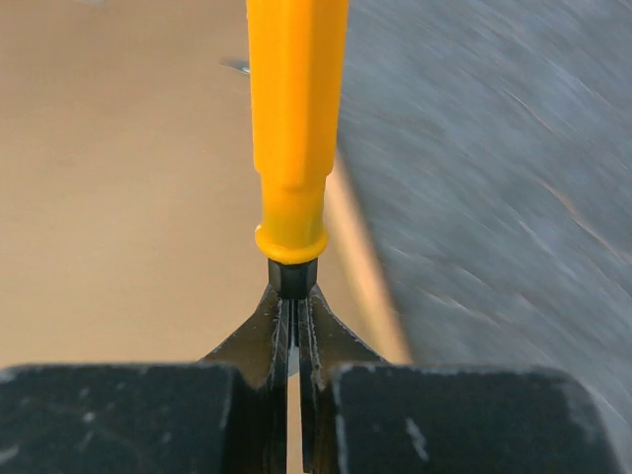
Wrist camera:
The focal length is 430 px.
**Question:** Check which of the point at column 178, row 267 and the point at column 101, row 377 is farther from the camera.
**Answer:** point at column 178, row 267

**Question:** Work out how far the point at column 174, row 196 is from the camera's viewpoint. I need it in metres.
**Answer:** 0.279

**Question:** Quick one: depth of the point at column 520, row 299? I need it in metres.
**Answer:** 0.280

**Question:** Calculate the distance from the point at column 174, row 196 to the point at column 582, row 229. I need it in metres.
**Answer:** 0.266

